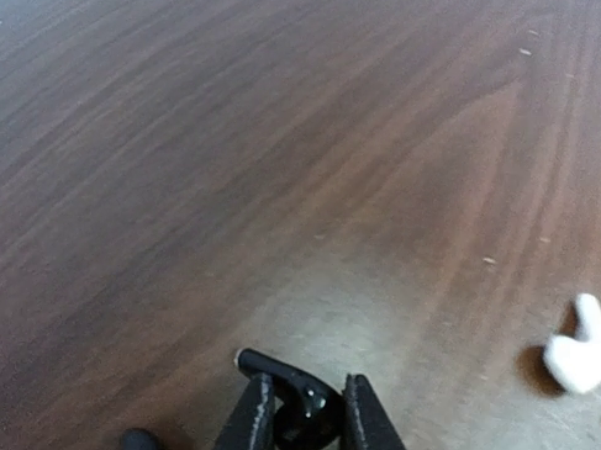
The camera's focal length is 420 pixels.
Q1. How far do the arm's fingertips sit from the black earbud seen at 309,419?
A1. 10 mm

